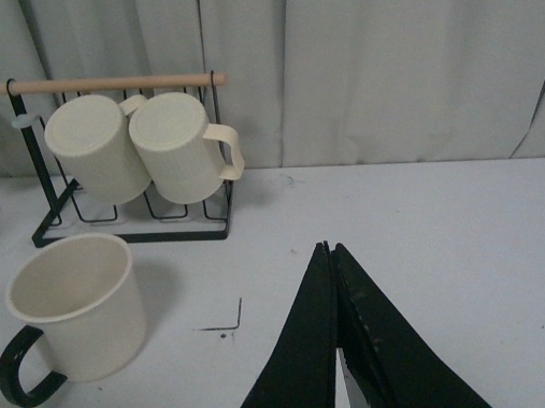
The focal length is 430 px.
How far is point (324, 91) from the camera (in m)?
0.538
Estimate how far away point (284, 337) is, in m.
0.069
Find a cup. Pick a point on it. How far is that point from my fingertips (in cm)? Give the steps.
Where the fingertips would meet: at (311, 251), depth: about 10.0 cm
Cup: at (75, 295), depth: about 38.1 cm
Forward = object depth - fingertip depth = 38.1 - 10.0 = 28.1 cm
Right of the fingertips: about -18.9 cm
Down from the fingertips: about 10.3 cm
Distance = sqrt(forward^2 + right^2 + down^2) = sqrt(28.1^2 + (-18.9)^2 + 10.3^2) = 35.4 cm
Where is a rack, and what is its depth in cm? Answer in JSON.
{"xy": [25, 122], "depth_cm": 40.3}
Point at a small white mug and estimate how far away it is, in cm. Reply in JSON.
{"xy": [87, 136], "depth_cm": 39.4}
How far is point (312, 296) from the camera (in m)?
0.078
